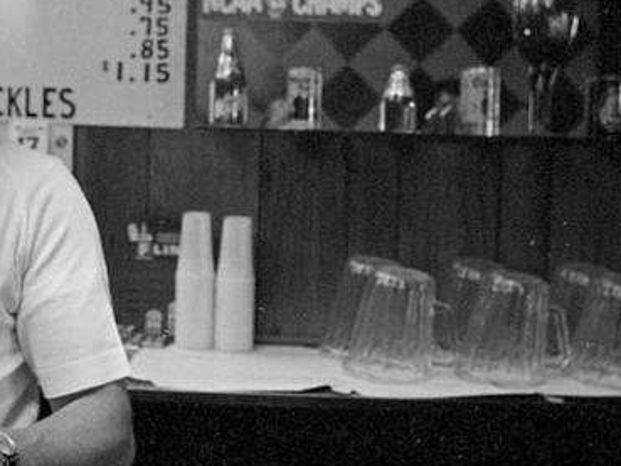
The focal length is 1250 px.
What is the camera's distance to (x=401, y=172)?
10.5ft

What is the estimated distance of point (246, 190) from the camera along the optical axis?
318cm

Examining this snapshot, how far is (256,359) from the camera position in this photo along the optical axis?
2.97 meters

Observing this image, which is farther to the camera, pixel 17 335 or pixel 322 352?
pixel 322 352

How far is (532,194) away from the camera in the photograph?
3.22 m

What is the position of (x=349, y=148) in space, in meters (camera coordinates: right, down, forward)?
(0.10, -0.21, 3.18)

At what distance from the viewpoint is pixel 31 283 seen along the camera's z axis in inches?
67.6

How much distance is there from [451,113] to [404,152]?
182 mm

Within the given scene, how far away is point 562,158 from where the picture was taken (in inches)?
127

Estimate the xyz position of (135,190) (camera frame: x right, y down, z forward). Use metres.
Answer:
(-0.45, -0.11, 3.16)

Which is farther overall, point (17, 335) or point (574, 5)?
point (574, 5)

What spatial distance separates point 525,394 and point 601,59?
923 millimetres

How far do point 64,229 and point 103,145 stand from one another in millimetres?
1439

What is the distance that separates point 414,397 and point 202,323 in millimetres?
614

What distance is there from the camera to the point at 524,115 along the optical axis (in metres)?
3.15

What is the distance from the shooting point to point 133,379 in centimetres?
266

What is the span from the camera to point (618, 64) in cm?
316

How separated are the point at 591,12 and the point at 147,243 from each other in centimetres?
125

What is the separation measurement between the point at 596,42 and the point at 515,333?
776mm

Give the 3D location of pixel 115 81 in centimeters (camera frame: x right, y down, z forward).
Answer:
(-49, -38, 311)

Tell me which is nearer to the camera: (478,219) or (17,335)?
(17,335)
